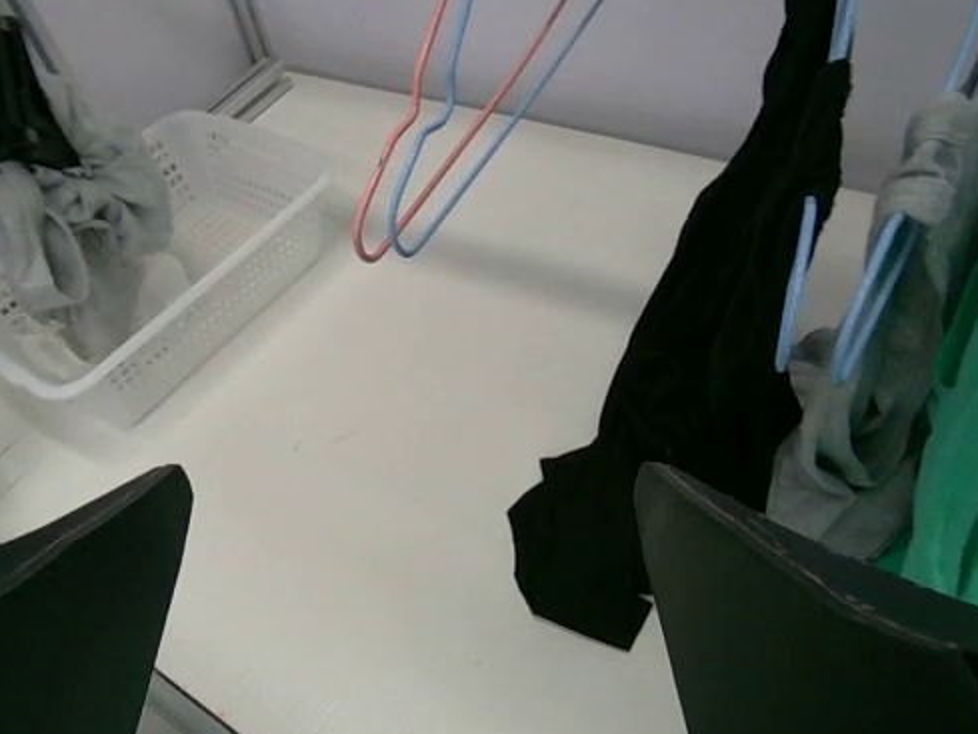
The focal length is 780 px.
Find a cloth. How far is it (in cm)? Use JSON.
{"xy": [843, 489], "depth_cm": 46.6}
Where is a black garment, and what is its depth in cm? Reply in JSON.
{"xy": [571, 551], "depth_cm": 55.1}
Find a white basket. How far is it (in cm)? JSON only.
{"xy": [247, 189], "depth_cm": 86.6}
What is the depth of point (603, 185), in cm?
82.5
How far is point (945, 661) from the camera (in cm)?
6.3
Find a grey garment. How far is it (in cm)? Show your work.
Location: (69, 235)
Endpoints: (39, 323), (114, 127)
Size in the image = sqrt((114 - 39)^2 + (323 - 127)^2) = 210 px
Physical size: about 17.5 cm
Distance = focal length * physical size / size in the image = 780 * 17.5 / 210 = 65.0 cm
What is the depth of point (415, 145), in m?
0.890
